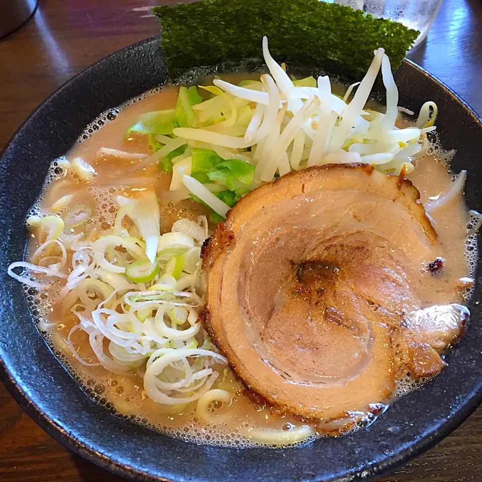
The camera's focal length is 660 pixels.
What does the miso ramen measure across, in centimetres? A rough figure will do. Just the number.
19

How much jaw opening does the sliced chashu pork require, in centimetres? A rough figure will do. Just the number.
10

distance from the sliced green onion at (142, 270) to the miso ramen at (272, 293), in centimetres? A rough figure will do. Just the number.
5

What distance separates the miso ramen from the camera, in centimetres? A rough figure will do. Just the number.
27

